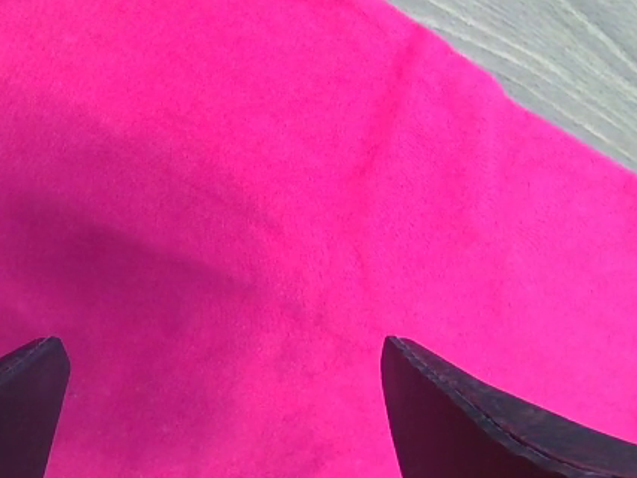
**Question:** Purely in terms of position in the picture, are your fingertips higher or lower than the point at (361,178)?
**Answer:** In the picture, the fingertips appear lower than the point at (361,178).

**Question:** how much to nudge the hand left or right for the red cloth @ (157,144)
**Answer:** About 2.0 cm left.

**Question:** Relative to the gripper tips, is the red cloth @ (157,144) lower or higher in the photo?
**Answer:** In the photo, the red cloth @ (157,144) appears higher than the gripper tips.

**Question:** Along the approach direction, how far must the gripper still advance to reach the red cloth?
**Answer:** Approx. 6.1 cm.

